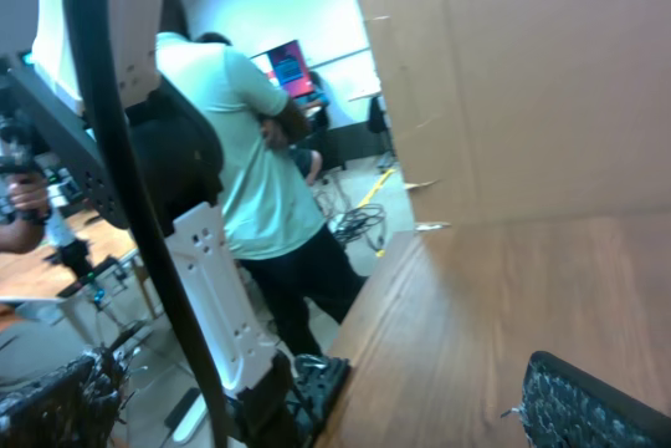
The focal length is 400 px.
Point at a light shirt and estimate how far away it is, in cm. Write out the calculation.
Position in the image: (273, 219)
Edges: (208, 44), (290, 251)
Size in pixels = sqrt((290 - 208)**2 + (251 - 44)**2) = 223 px
Physical size ~ 60.4 cm
Distance = focal length * physical size / size in pixels = 400 * 60.4 / 223 = 108.3 cm
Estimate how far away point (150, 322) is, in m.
2.822
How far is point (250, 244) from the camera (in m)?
1.202
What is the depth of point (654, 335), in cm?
48.7
